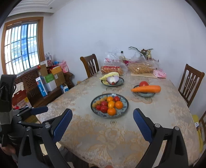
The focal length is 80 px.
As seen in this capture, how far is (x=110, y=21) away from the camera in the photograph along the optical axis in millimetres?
1012

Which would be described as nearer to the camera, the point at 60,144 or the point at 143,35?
the point at 60,144

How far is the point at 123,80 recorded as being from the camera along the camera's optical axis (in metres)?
0.589

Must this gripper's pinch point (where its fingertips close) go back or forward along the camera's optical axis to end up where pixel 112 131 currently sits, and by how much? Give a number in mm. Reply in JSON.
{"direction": "forward", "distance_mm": 115}

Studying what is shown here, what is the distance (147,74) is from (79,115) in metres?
0.728

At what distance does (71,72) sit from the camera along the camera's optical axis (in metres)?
1.830

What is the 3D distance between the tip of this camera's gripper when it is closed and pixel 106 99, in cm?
25.9

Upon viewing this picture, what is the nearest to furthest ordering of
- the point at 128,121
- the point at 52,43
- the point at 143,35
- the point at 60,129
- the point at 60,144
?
the point at 60,129
the point at 60,144
the point at 128,121
the point at 143,35
the point at 52,43

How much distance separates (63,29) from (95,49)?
3.491ft

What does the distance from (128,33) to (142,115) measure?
1345mm

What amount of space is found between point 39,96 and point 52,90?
1.134ft

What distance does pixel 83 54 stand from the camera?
1.498 m

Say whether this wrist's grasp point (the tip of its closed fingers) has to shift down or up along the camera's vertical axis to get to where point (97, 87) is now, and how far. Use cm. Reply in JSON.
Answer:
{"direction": "up", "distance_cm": 3.1}

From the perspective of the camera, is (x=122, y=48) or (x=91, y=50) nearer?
(x=122, y=48)

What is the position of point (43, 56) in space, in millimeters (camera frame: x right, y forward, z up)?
(-1588, 1567, 816)

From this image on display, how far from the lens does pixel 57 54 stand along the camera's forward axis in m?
1.736

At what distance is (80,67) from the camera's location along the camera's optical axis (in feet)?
5.478

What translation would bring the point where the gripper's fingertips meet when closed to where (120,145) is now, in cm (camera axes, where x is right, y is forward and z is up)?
(5.2, 6.2, -14.4)

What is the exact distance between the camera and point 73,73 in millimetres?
1815

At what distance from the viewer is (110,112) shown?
29.8 cm

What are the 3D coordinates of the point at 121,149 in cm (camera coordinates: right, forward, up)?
(5.5, 17.7, -18.8)

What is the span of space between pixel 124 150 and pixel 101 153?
70 mm

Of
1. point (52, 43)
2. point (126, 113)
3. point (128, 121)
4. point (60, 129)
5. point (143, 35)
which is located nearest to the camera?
point (60, 129)

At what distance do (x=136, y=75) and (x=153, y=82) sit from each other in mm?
193

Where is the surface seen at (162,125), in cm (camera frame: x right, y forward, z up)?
(23.6, 21.9, -15.2)

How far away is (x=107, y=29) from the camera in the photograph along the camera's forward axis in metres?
1.103
